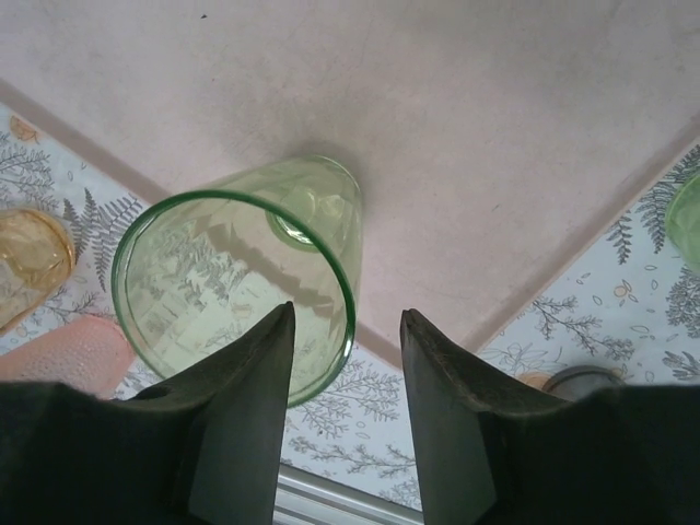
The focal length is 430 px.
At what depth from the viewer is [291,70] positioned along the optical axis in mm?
240

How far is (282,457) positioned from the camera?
36.2cm

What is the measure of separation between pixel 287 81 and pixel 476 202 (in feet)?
0.426

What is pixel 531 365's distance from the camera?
0.975 ft

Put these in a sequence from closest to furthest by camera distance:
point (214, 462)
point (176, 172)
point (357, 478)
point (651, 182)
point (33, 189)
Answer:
point (214, 462) < point (651, 182) < point (176, 172) < point (33, 189) < point (357, 478)

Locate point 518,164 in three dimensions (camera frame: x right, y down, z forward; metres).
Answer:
(0.095, -0.055, 0.244)

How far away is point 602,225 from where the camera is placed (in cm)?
25.1

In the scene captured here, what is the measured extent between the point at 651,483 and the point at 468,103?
232mm

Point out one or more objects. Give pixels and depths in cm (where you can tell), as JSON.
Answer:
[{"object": "tray", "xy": [492, 131], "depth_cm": 23.9}, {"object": "green glass", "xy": [235, 275]}]

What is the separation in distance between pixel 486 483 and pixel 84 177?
1.023ft

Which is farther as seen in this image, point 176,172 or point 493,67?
point 176,172

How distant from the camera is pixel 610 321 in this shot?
0.277m

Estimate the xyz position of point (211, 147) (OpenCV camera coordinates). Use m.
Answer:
(-0.086, -0.070, 0.263)

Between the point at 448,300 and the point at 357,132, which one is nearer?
the point at 357,132

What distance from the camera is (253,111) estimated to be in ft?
0.823

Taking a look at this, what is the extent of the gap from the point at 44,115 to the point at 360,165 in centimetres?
20.2

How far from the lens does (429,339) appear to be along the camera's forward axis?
0.359 feet

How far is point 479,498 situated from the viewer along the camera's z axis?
6.5 centimetres
